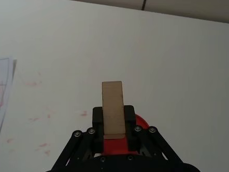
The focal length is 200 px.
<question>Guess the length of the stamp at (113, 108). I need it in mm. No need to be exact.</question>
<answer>47 mm</answer>
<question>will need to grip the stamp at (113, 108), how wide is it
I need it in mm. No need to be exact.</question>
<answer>17 mm</answer>
